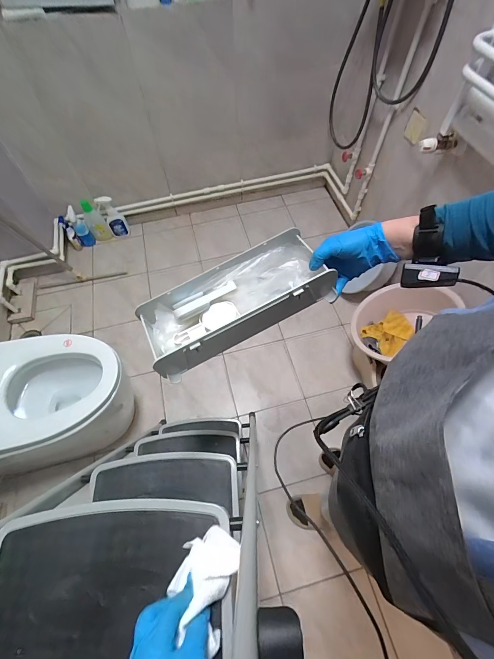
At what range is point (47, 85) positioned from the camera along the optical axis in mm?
1132

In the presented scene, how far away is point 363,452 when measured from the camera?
361mm

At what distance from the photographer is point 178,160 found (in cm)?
142.9

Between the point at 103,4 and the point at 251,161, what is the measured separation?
0.769 meters

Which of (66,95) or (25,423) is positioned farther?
(66,95)

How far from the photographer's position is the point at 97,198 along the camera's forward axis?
147.5 centimetres

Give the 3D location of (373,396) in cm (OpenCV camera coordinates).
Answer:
(15.6, 8.3, 37.4)

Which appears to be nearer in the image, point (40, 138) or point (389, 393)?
point (389, 393)

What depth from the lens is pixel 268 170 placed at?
161.5 centimetres

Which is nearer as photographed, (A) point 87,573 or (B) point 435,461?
(B) point 435,461

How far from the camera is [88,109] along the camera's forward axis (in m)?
1.210

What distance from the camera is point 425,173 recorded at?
3.964 ft

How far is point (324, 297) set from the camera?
20.31 inches

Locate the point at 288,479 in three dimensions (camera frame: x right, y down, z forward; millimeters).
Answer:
(180, 656, 1328)

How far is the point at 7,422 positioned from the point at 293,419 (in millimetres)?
985

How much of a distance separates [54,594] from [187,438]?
521 mm

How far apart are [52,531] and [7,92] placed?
148.7 cm

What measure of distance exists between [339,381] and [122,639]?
117.5cm

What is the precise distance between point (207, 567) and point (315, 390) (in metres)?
1.071

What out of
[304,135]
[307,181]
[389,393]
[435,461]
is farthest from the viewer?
[307,181]

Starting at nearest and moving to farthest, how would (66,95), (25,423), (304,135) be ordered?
(25,423)
(66,95)
(304,135)

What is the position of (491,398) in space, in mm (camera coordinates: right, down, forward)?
(178, 51, 222)

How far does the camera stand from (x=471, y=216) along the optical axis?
0.382m
